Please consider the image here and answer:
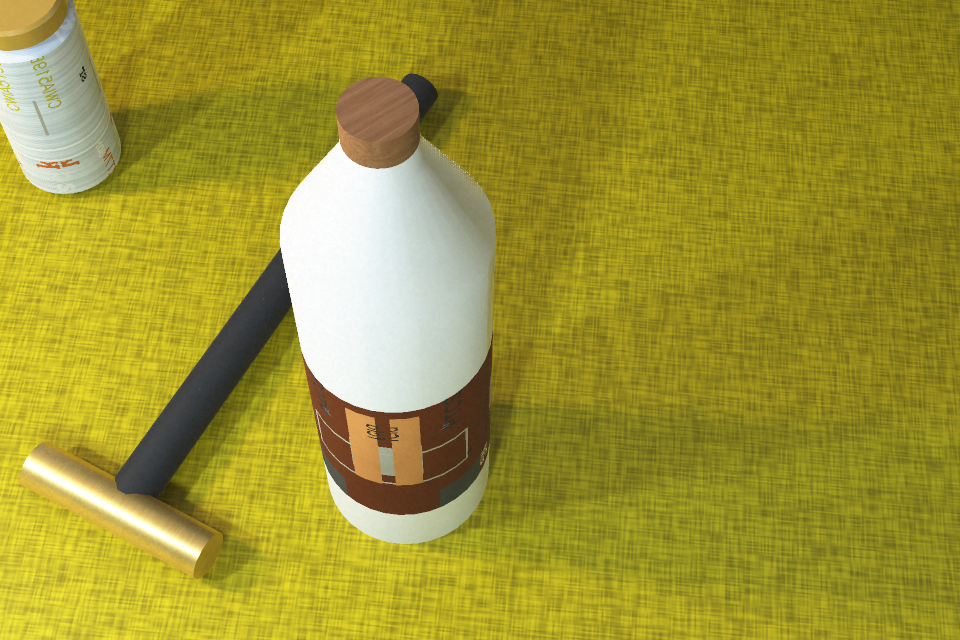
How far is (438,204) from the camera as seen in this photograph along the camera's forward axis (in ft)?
1.808

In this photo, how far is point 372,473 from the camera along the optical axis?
69.3 cm

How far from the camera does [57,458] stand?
763mm

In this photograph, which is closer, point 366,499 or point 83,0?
point 366,499

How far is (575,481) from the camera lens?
78.6cm

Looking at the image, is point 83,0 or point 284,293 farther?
point 83,0

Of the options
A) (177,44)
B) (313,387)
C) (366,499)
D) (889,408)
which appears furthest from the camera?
(177,44)

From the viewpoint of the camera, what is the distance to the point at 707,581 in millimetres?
758

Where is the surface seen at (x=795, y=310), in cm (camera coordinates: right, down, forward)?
(18.4, -0.6, 84.2)

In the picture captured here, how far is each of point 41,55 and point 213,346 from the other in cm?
18.1

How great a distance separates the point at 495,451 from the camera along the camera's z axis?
79.5cm

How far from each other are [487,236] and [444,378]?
0.238 ft

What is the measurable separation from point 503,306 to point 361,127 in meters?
0.336

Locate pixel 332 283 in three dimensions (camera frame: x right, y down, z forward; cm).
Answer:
(-5.7, -1.4, 56.2)

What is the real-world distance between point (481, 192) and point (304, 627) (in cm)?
27.5

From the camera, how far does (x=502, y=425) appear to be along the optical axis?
2.634 feet

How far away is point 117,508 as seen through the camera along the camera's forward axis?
748 millimetres

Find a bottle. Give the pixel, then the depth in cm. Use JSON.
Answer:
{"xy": [394, 318], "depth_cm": 56.5}
